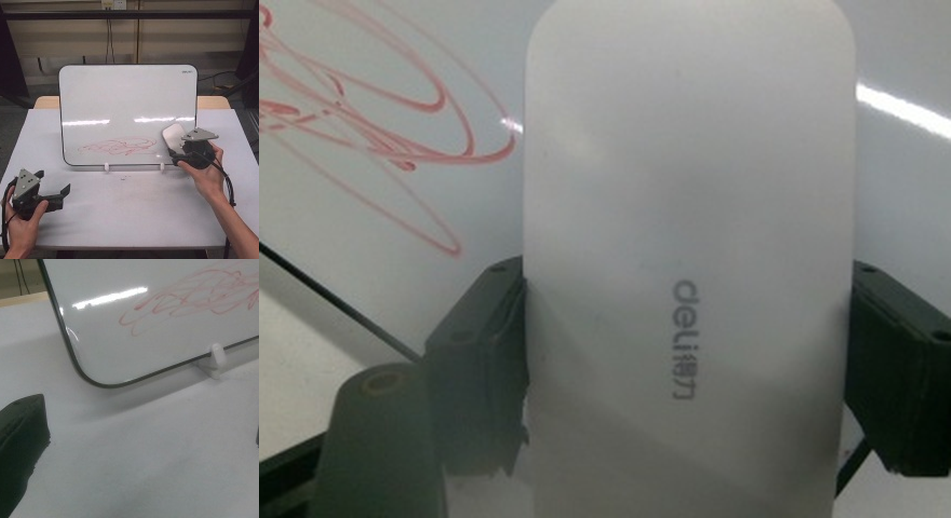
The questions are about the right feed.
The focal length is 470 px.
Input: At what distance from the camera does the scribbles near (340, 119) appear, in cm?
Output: 14.4
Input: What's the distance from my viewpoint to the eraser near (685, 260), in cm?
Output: 8.2
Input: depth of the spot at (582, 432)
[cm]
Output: 8.6
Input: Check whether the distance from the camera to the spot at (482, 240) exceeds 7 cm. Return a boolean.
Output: True
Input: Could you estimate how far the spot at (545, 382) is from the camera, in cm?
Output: 8.7
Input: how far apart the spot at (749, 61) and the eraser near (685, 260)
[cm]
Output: 3.6
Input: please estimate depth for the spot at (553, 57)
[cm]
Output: 8.4
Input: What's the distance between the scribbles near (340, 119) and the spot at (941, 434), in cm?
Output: 16.5
